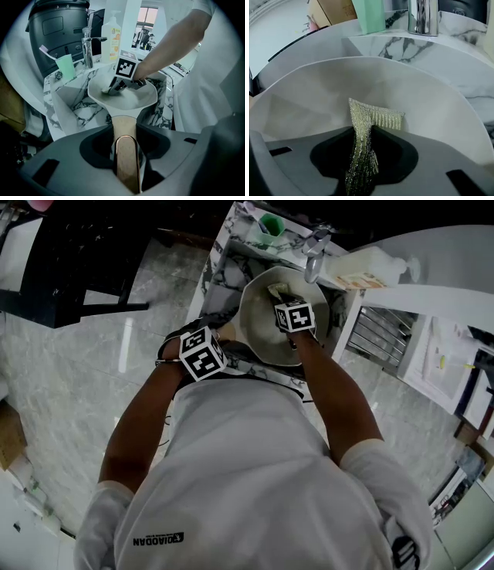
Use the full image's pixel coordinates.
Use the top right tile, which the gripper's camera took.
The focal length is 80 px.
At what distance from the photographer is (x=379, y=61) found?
4.30 inches

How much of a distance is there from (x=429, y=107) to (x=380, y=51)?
4.64 inches

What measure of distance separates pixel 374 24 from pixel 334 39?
0.122 m

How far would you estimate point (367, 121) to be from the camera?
4.17 inches

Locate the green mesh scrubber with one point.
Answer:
(361,156)

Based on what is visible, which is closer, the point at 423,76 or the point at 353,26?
the point at 423,76

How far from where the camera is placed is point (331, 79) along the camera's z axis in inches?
4.47

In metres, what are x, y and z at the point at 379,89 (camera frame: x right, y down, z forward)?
(0.014, -0.013, 0.125)

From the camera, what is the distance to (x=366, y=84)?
12.6 centimetres

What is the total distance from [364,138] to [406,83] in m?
0.094

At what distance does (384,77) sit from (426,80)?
0.198 ft

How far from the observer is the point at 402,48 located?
92mm

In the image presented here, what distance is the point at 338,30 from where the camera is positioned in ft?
0.516

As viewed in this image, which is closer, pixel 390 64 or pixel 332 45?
pixel 390 64

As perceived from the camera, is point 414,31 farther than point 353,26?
No

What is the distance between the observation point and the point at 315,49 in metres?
0.150

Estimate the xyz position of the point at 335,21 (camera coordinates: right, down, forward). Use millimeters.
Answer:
(-260, -541, 372)

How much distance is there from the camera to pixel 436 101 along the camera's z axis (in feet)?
0.288
